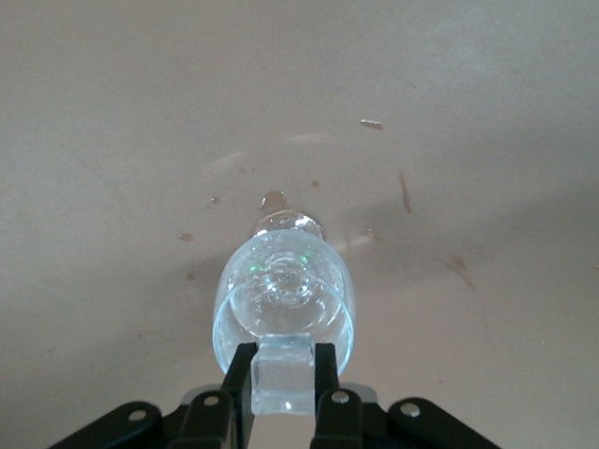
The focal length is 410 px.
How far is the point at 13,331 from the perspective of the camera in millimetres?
389

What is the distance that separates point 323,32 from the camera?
1.146 feet

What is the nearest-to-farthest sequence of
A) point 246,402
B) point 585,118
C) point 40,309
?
point 246,402
point 585,118
point 40,309

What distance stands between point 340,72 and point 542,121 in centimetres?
19.0

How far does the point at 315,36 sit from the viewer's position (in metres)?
0.350

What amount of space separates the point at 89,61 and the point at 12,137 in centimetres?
9.5

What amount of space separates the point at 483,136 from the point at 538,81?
6.9 centimetres

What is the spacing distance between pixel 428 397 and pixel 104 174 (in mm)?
372

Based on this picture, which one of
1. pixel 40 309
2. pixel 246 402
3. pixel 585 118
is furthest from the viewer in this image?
pixel 40 309

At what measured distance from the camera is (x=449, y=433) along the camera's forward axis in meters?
0.099

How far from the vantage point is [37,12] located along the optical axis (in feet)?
1.131

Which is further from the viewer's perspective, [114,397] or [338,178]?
[114,397]

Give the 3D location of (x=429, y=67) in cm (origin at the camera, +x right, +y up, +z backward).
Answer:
(11.5, 13.9, -35.4)

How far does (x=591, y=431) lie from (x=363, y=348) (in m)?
0.255

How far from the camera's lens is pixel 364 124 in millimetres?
362

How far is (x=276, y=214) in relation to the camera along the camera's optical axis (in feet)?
1.224

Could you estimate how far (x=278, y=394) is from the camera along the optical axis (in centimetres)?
13.9

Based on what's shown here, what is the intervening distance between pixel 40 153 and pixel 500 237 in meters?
0.423

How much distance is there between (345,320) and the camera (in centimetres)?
25.2

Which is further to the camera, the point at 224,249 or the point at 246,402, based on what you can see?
the point at 224,249

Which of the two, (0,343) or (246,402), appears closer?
(246,402)

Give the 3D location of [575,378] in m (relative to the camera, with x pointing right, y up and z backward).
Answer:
(0.277, -0.155, -0.402)

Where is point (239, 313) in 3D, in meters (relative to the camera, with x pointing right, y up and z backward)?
(-0.036, -0.054, -0.250)
